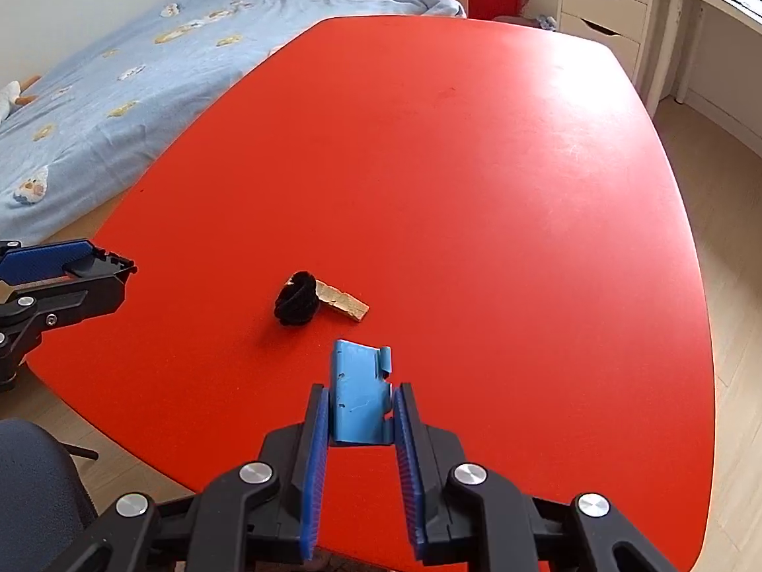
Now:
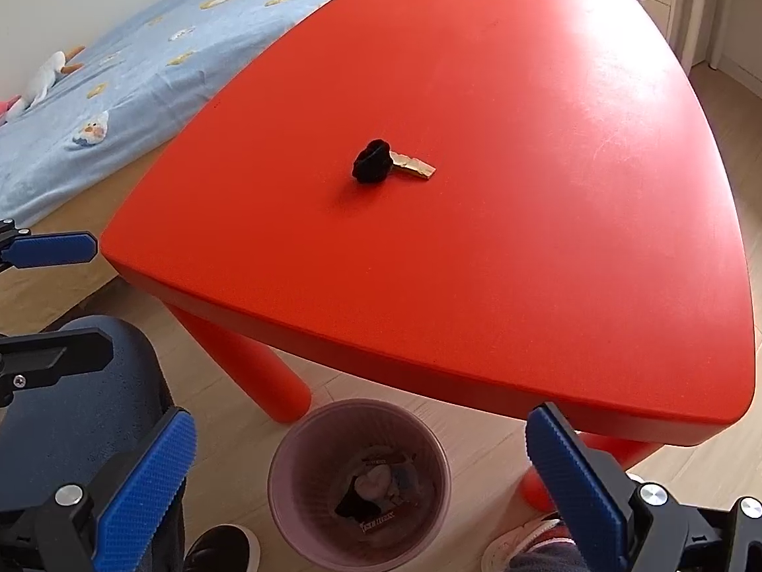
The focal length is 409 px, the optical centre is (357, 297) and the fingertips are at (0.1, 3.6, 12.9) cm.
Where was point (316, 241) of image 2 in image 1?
[235, 395]
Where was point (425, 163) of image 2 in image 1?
[357, 300]
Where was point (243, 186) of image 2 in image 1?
[161, 310]
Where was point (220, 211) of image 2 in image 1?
[137, 340]
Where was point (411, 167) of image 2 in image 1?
[340, 306]
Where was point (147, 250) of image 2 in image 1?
[64, 377]
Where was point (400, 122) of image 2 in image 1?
[334, 235]
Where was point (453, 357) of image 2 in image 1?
[371, 543]
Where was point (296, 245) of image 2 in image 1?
[214, 397]
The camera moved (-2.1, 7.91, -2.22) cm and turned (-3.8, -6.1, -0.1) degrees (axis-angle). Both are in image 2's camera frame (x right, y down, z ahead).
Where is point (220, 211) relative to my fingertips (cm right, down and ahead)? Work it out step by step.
In image 1: (137, 340)
Lens distortion: too large to triangulate
Depth ≈ 29.8 cm
Right of the camera ≈ -10.6 cm
Down from the camera ≈ -6.6 cm
Offset = (right, down, depth) - fingertips = (-10.6, -6.6, 29.8) - (0.1, 3.6, 12.9) = (-10.7, -10.2, 16.9) cm
Would closing now pinch that exact spot? no
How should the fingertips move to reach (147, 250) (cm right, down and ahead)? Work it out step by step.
In image 1: (64, 377)
Lens distortion: too large to triangulate
Depth ≈ 29.5 cm
Right of the camera ≈ -16.8 cm
Down from the camera ≈ -3.7 cm
Offset = (right, down, depth) - fingertips = (-16.8, -3.7, 29.5) - (0.1, 3.6, 12.9) = (-16.9, -7.3, 16.6) cm
Would closing now pinch that exact spot? no
